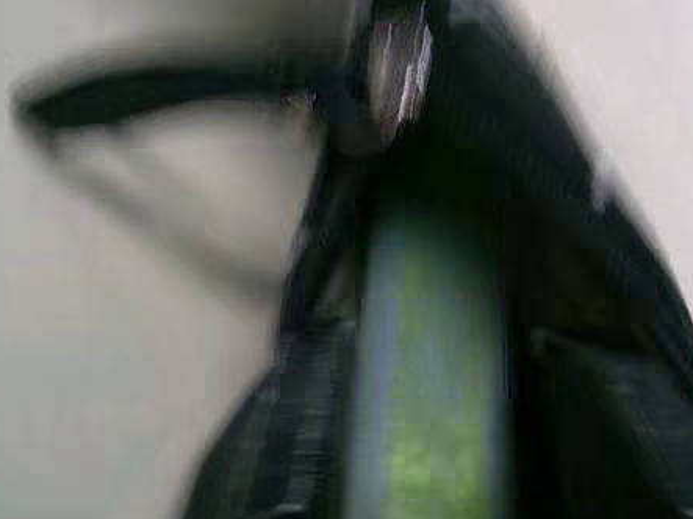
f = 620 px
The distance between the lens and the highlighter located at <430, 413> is 9.4 cm.
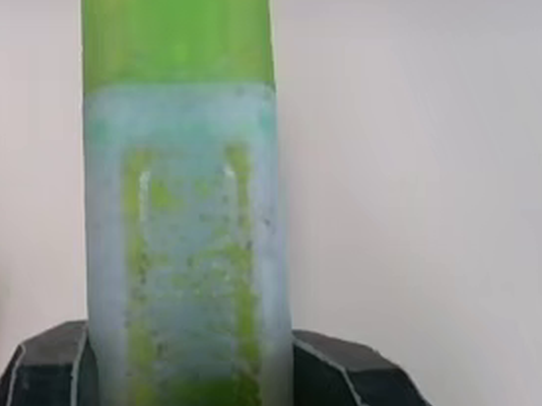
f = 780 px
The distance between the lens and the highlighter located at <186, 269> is 8.6 cm.
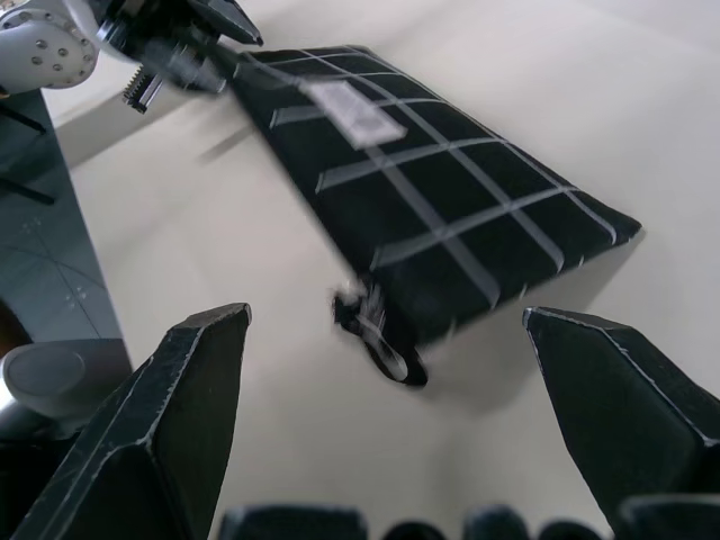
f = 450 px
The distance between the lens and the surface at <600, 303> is 17.3 cm.
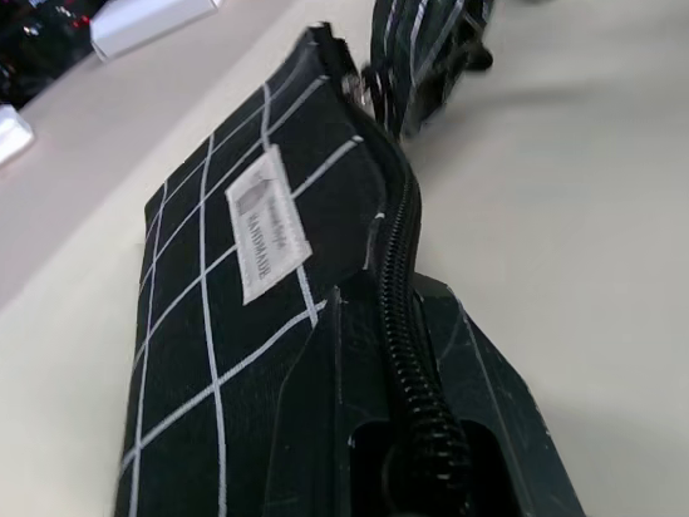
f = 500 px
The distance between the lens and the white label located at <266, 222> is 15.0 cm.
